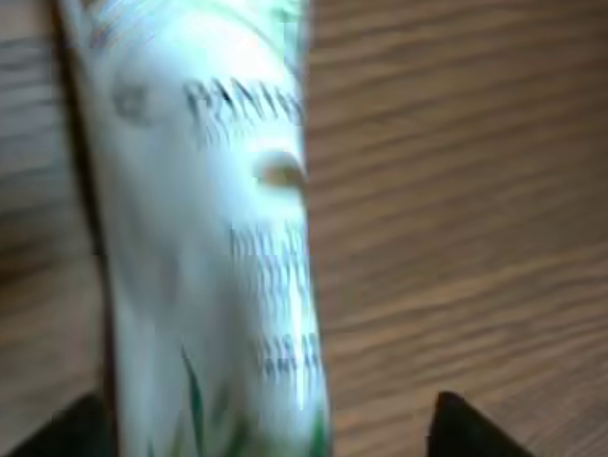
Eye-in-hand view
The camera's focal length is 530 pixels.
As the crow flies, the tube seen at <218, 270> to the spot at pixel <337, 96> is 9 cm.
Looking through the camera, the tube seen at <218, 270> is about 11 cm away.
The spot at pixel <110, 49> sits 11 cm from the camera.
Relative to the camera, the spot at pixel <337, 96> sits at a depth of 17 cm.
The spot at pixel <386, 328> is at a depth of 18 cm.
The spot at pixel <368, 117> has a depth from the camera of 18 cm.
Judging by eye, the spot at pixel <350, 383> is 18 cm from the camera.
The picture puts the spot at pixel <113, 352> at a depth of 14 cm.
